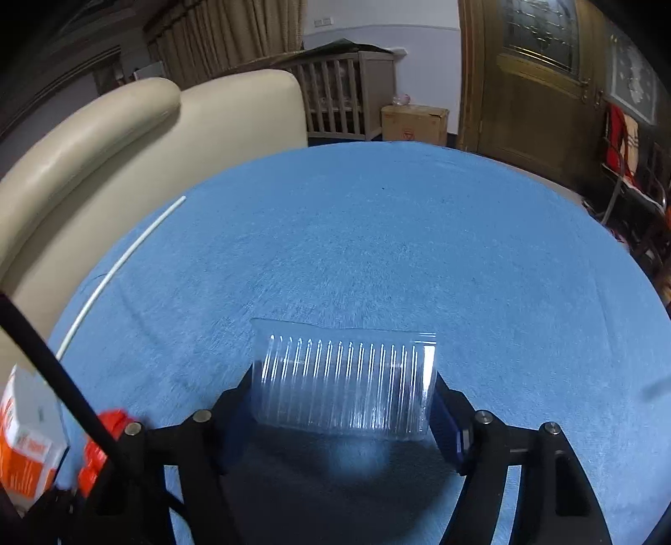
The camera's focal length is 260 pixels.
The estimated depth of the spot at pixel (443, 131) from the camera is 152.0 cm.
Along the camera's viewing axis, the spot at pixel (548, 192) is 24.6 cm out.
Seen from the camera, the spot at pixel (198, 417) lies at a depth of 6.7 cm.
The distance from the camera to the spot at pixel (145, 165) comes out to 28.2 cm.
The camera is separated from the spot at pixel (494, 389) by 11.8 cm.
Measured in 3D, the distance from the spot at pixel (362, 445) to the spot at pixel (548, 192) is 37.6 cm.
The segment joining the spot at pixel (443, 131) and the spot at pixel (494, 389) has a length of 201.5 cm.
